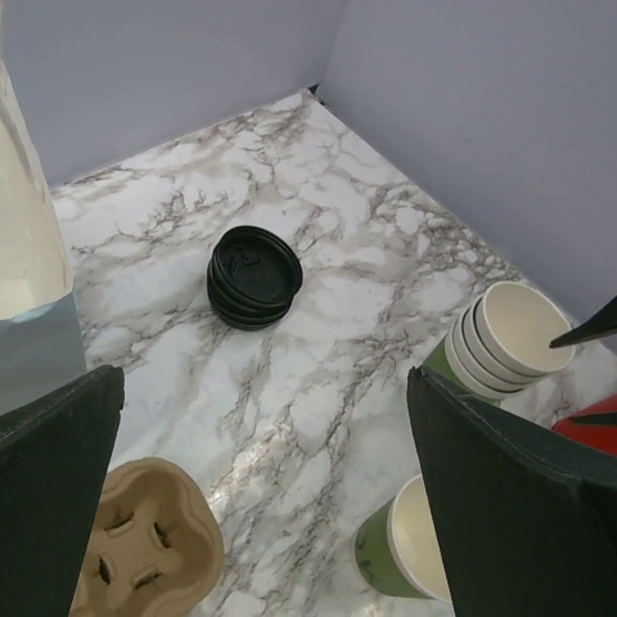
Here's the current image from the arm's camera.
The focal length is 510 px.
Should you shift left or right to be lined up with the brown pulp cup carrier located at (x=154, y=559)?
A: right
B: left
B: left
What's the range from the camera to the brown pulp cup carrier located at (x=154, y=559)?
A: 367 mm
B: 174 mm
A: 367 mm
